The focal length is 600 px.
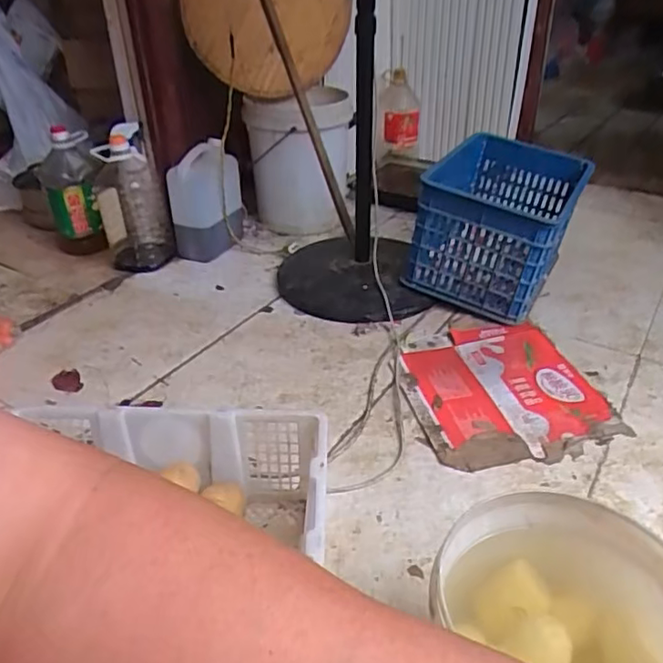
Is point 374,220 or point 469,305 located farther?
point 374,220

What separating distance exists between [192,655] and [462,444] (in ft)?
2.79

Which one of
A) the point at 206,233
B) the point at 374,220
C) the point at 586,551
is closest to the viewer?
the point at 586,551

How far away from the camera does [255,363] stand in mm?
1206

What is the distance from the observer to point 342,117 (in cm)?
154.2

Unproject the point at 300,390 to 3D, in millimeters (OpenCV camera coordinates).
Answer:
(-58, 111, 1145)

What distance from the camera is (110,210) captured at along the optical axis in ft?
4.75

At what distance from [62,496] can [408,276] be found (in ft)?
3.97

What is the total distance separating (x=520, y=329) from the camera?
51.16 inches

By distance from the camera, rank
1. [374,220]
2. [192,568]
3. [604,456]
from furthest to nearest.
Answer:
1. [374,220]
2. [604,456]
3. [192,568]

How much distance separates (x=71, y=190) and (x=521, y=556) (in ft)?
4.38

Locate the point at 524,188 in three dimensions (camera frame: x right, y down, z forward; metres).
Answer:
(0.496, -0.367, 1.555)

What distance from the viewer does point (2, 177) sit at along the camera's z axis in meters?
1.96

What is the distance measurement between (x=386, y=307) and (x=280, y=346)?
263 mm

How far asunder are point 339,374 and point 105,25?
0.90 m

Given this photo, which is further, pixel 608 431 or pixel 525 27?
pixel 525 27

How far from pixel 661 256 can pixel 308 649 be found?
162.3cm

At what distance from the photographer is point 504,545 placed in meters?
0.67

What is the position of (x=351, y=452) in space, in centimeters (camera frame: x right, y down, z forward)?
(3.4, 20.1, 100.8)

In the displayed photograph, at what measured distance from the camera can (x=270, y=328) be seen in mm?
1317

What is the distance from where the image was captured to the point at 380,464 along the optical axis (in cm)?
99.1

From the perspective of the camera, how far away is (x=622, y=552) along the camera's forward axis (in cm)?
60.4
